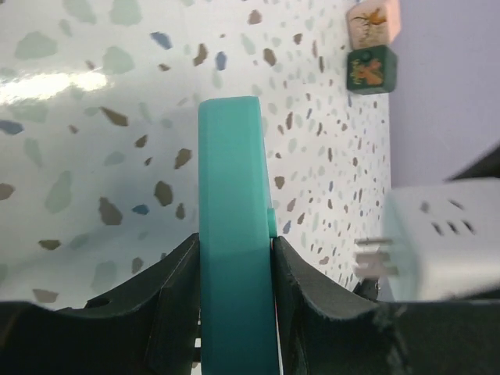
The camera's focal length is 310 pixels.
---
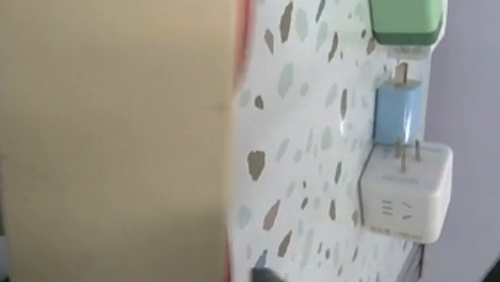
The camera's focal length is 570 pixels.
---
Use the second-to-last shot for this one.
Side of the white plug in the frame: right.
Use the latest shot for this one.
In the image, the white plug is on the right.
